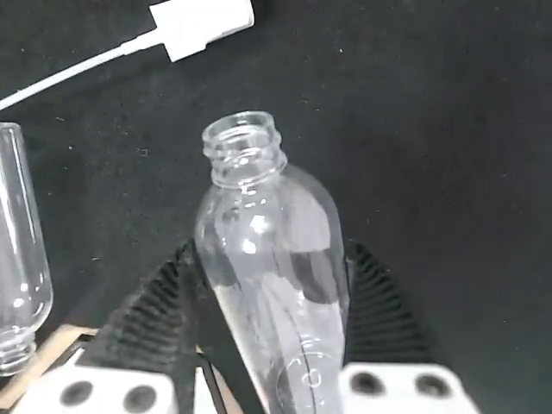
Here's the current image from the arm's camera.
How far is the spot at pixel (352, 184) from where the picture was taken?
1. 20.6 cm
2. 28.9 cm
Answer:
1
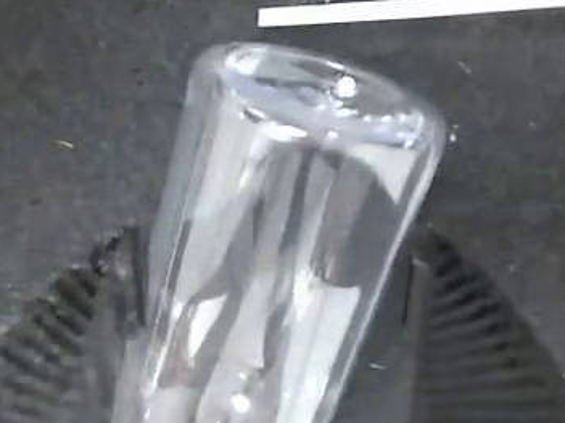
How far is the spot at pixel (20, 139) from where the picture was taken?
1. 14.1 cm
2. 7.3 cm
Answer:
1
